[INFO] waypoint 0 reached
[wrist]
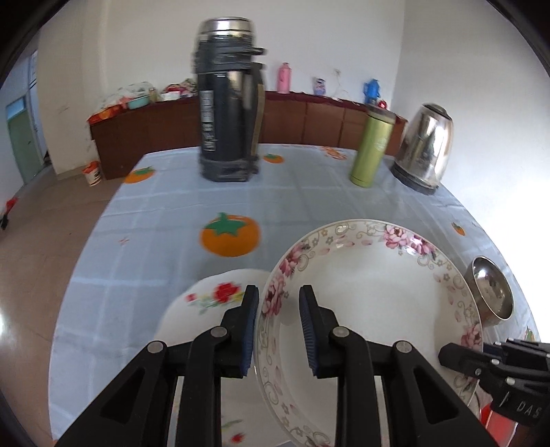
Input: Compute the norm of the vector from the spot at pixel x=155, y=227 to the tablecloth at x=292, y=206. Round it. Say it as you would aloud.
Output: twenty-four centimetres
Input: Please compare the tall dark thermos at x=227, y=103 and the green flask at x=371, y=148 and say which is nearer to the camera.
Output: the tall dark thermos
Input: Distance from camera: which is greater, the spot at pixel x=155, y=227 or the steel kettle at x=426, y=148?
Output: the steel kettle at x=426, y=148
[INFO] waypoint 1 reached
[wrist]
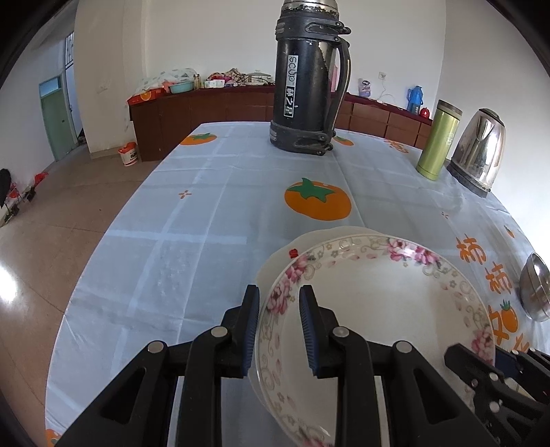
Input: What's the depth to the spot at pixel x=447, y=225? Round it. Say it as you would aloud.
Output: twenty-six centimetres
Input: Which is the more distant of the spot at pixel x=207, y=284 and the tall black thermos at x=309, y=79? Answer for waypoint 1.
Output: the tall black thermos at x=309, y=79
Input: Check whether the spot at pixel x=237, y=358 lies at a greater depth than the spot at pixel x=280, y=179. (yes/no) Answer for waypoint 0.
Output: no
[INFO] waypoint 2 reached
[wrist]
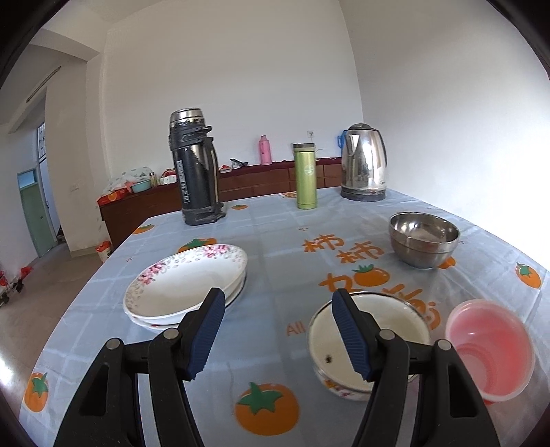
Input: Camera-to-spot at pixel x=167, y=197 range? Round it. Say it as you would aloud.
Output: two hundred ten centimetres
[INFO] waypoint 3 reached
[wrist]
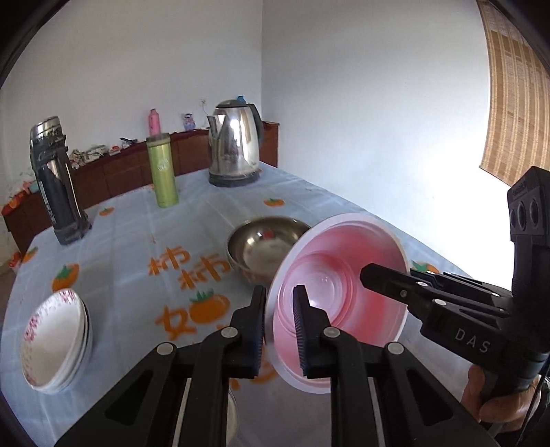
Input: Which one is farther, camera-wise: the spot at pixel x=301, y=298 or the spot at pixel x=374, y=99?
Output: the spot at pixel x=374, y=99
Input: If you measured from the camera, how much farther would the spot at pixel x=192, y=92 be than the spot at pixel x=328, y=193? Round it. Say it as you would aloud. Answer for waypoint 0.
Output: one hundred twenty-six centimetres
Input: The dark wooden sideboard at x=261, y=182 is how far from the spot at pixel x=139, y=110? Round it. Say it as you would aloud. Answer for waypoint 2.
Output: one hundred ninety-seven centimetres
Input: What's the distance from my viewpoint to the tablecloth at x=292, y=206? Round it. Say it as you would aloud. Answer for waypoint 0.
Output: thirty-seven centimetres
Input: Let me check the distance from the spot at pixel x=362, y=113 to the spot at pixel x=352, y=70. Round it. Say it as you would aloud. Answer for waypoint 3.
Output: forty-one centimetres
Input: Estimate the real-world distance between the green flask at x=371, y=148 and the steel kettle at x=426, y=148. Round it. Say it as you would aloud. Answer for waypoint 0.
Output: twenty centimetres
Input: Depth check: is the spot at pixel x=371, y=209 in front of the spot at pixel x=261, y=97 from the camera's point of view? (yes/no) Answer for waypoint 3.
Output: yes
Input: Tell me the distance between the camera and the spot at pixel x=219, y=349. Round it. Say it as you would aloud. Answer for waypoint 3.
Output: seven centimetres
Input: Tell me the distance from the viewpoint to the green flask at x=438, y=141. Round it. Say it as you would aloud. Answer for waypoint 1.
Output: thirty-two centimetres
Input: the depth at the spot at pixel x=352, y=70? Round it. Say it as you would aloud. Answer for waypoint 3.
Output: one hundred twenty-five centimetres
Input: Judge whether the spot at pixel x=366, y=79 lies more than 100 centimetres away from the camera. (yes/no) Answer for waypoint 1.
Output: yes
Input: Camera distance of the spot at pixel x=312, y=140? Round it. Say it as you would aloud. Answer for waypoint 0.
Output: two hundred two centimetres
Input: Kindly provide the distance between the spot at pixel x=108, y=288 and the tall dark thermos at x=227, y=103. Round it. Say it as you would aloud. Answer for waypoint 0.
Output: thirty-five centimetres
